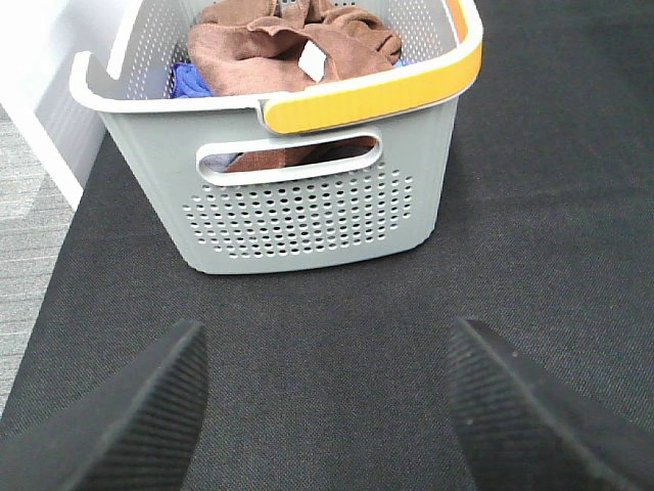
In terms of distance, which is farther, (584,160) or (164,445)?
(584,160)

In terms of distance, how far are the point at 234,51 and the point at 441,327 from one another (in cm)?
34.4

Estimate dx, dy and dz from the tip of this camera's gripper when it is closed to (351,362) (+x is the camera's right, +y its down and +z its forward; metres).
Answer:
(0.020, 0.074, 0.262)

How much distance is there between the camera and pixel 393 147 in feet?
1.11

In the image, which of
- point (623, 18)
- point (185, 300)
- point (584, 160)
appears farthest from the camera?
point (623, 18)

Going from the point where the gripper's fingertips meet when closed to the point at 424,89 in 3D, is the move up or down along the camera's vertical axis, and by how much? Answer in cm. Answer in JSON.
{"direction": "up", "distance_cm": 11.1}

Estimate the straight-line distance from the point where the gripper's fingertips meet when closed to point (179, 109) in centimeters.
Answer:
21.7

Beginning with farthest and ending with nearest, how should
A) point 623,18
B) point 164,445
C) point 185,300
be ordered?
point 623,18, point 185,300, point 164,445

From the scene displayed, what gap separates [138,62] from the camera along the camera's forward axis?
0.44 meters

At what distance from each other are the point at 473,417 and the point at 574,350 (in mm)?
315

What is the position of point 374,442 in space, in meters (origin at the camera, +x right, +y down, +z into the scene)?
(0.033, 0.149, 0.344)

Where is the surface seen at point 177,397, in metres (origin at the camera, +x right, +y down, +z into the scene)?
(-0.029, 0.034, 0.099)

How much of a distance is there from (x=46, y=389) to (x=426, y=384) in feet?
0.94

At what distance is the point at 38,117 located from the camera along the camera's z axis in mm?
557

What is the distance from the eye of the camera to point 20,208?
1.45 metres

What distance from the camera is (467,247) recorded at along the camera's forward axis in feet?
1.45

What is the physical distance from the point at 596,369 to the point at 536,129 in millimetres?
265

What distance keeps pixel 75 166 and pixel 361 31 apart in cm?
37.6

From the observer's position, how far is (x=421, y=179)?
37.2cm

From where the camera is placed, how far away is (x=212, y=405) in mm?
369

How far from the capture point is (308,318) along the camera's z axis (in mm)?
409

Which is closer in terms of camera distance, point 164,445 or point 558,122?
point 164,445

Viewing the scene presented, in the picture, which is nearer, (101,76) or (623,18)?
(101,76)

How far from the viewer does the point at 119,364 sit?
15.60 inches

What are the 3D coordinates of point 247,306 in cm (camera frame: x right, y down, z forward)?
(-6.5, 7.0, 42.2)

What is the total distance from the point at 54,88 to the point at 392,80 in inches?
18.21

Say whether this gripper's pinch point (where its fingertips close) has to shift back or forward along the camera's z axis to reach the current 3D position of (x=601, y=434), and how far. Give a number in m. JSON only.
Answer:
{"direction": "back", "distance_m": 0.048}
